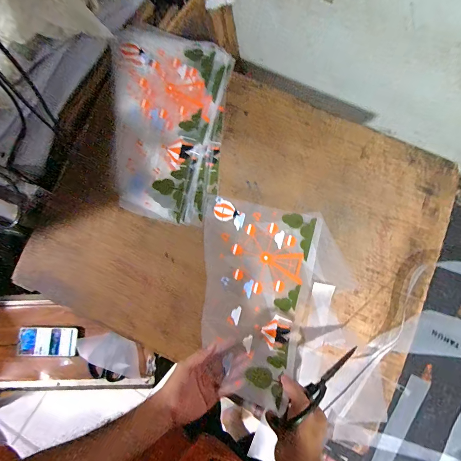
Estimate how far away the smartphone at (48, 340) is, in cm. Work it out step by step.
Opposite edges: (17, 342), (77, 342)
Actual span across the view ≈ 15.6 cm
Apparent span = 77 - 17 = 60 px
Focal length ≈ 280 px
Depth = focal length · actual span / apparent span = 280 · 15.6 / 60 = 72.8 cm
